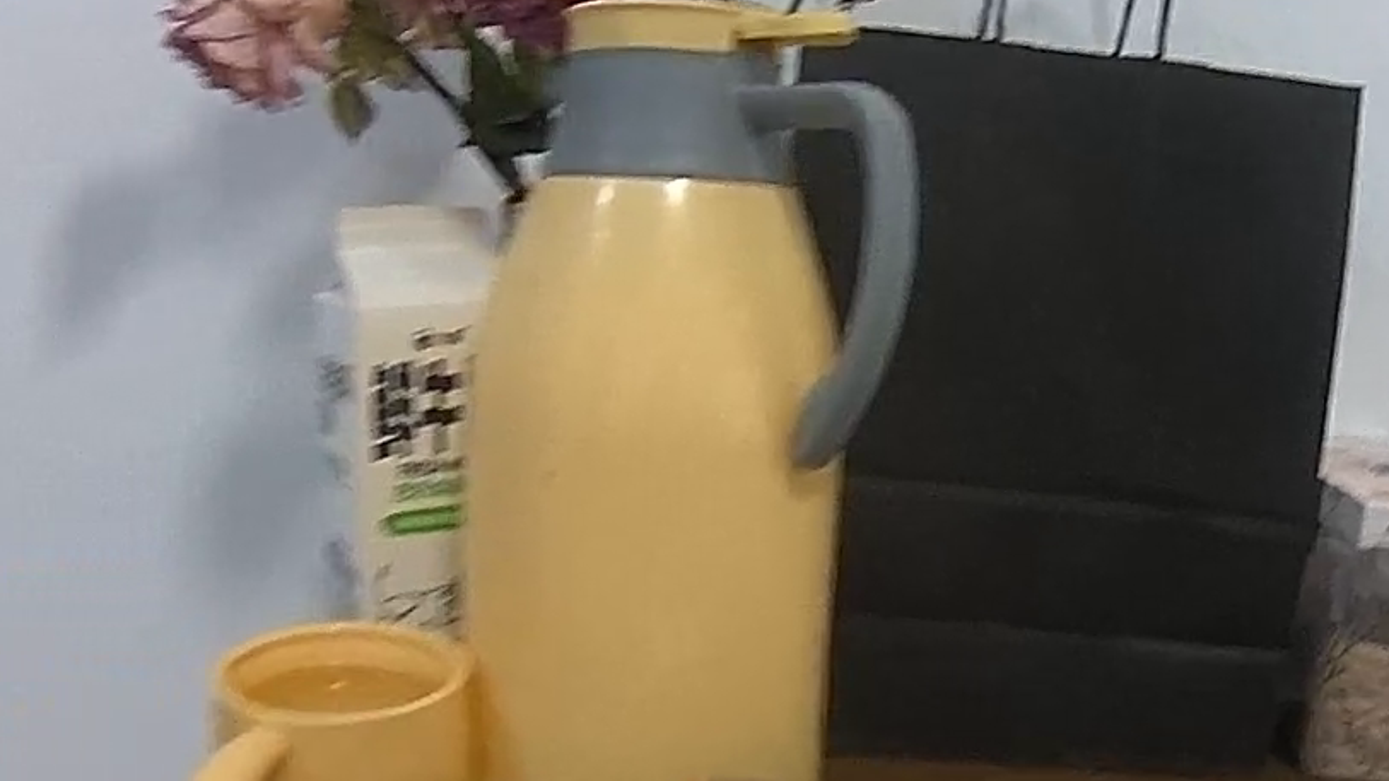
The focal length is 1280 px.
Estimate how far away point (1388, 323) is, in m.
0.65
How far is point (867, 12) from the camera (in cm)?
61.2
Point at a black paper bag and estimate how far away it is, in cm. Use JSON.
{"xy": [1089, 407], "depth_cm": 55.7}
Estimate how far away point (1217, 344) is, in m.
0.54
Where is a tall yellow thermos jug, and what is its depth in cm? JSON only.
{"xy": [662, 458], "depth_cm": 41.4}
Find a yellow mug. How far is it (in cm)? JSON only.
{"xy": [345, 766], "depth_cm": 39.5}
